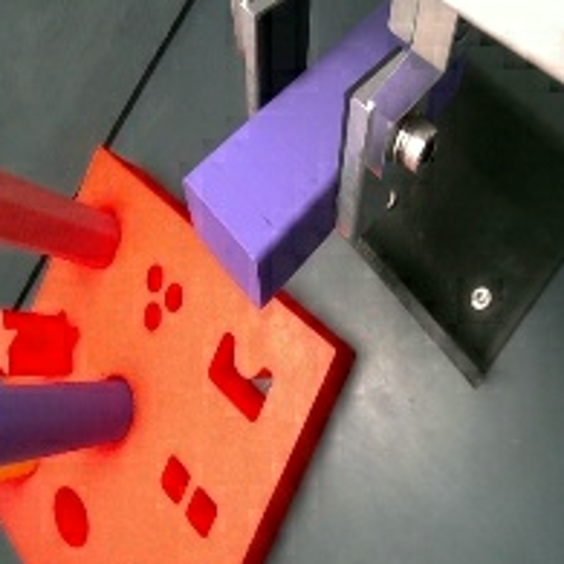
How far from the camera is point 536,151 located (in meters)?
0.247

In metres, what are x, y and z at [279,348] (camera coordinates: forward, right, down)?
(0.278, -0.002, 0.030)

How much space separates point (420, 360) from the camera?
0.292 metres

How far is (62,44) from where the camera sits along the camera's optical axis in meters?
0.378

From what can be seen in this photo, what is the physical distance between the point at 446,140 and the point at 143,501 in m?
0.269

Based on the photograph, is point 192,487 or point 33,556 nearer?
point 192,487

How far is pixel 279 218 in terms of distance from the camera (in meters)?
0.137

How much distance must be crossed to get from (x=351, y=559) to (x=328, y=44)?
274 mm

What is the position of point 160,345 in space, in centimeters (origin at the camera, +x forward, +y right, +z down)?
(31.3, -8.3, 3.2)

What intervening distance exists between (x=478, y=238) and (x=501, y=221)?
15 mm

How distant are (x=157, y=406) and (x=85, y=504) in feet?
0.266

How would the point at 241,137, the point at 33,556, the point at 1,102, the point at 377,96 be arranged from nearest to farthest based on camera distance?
1. the point at 377,96
2. the point at 241,137
3. the point at 33,556
4. the point at 1,102

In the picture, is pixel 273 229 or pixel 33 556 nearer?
pixel 273 229

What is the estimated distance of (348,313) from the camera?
31.3 centimetres

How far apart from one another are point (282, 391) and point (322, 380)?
26 mm

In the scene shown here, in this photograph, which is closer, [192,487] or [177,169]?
[192,487]

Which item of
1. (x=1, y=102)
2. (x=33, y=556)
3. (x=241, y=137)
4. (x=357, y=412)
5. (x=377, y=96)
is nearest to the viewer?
(x=377, y=96)

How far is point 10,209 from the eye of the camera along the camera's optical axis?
25.9 cm

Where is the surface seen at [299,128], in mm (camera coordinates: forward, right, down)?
(151, 6, -39)

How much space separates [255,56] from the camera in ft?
0.471

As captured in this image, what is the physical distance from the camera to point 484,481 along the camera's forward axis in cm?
27.1

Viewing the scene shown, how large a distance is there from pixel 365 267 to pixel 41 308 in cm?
25.6

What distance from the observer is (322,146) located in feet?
0.488
